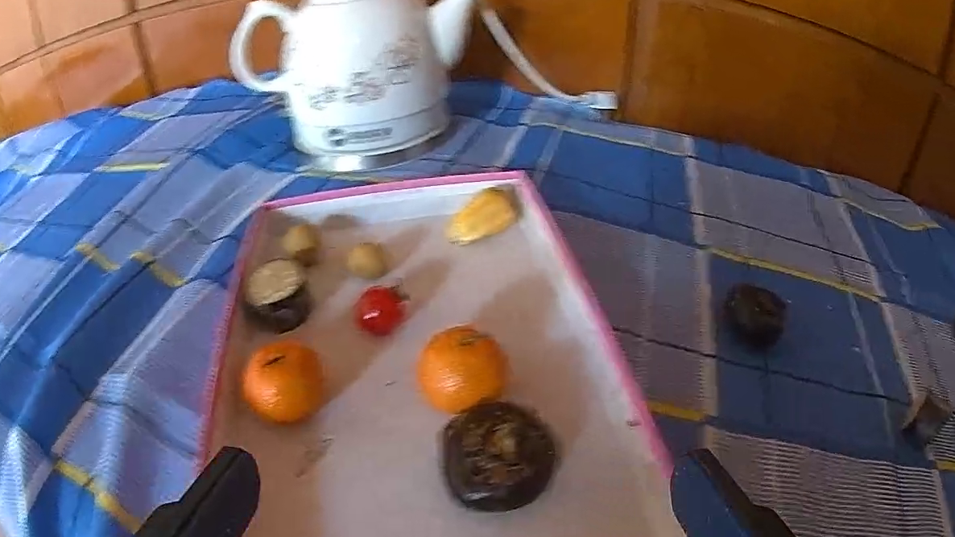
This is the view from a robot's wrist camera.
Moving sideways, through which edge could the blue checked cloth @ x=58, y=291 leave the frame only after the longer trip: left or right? Right.
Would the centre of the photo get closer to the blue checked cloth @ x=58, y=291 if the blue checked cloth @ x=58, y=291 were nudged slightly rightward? Yes.
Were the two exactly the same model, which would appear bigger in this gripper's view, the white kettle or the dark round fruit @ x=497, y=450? The dark round fruit.
